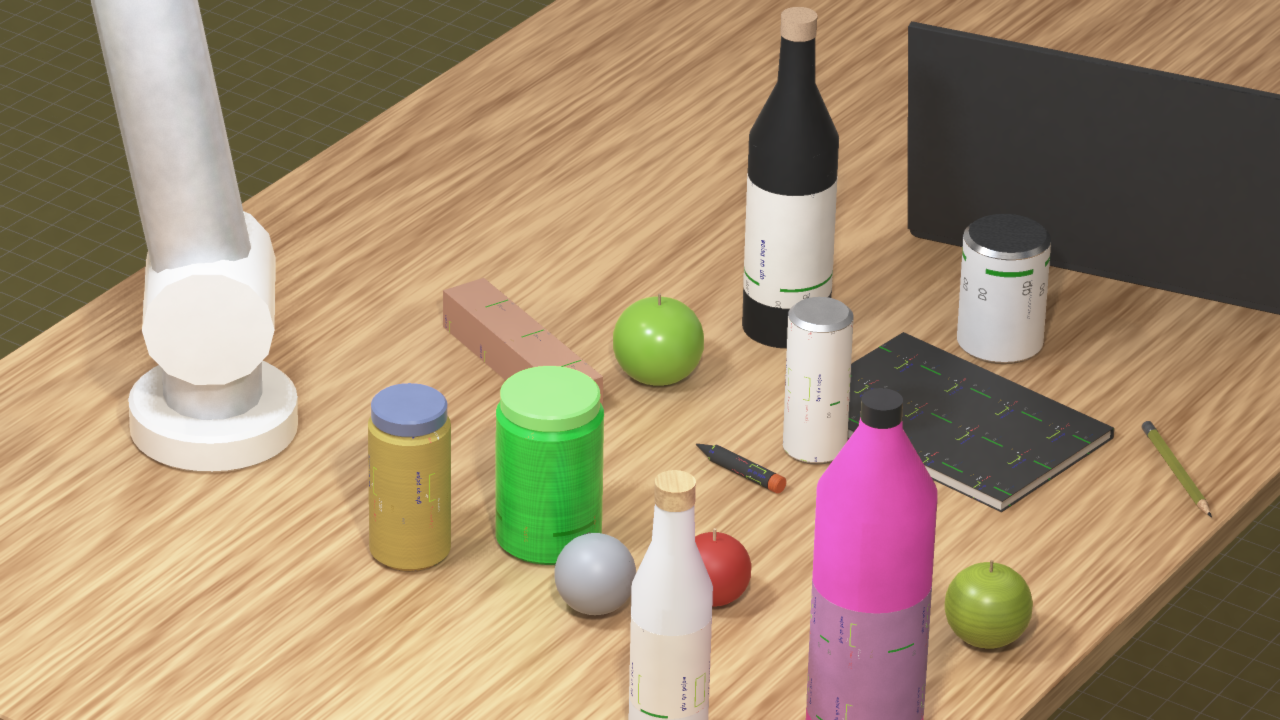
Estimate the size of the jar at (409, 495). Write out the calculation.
Physical span: about 15.0 cm
Opposite edges: (409, 383), (409, 570)
Apparent span = 570 - 383 = 187 px
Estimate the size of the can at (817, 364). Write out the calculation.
Physical span: about 14.0 cm
Opposite edges: (813, 463), (821, 297)
Apparent span = sqrt((821 - 813)^2 + (463 - 297)^2) = 166 px
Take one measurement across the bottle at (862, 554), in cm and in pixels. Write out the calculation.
Physical span: about 8.6 cm
Opposite edges: (814, 552), (933, 558)
Apparent span = sqrt((933 - 814)^2 + (558 - 552)^2) = 119 px
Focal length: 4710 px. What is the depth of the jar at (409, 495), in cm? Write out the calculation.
Distance = focal length * physical span / apparent span = 4710 * 15.0 / 187 = 377.8 cm
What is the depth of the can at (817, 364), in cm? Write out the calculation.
Distance = focal length * physical span / apparent span = 4710 * 14.0 / 166 = 397.2 cm
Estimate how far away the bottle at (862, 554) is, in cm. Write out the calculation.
Distance = focal length * physical span / apparent span = 4710 * 8.6 / 119 = 340.4 cm
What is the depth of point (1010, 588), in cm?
362.3
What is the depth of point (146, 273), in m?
3.844
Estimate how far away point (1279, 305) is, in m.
4.085
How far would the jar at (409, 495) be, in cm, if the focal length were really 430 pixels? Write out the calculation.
Distance = focal length * physical span / apparent span = 430 * 15.0 / 187 = 34.5 cm
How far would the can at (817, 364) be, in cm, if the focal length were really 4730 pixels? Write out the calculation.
Distance = focal length * physical span / apparent span = 4730 * 14.0 / 166 = 398.9 cm
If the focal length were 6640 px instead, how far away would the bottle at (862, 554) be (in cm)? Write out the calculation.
Distance = focal length * physical span / apparent span = 6640 * 8.6 / 119 = 479.9 cm
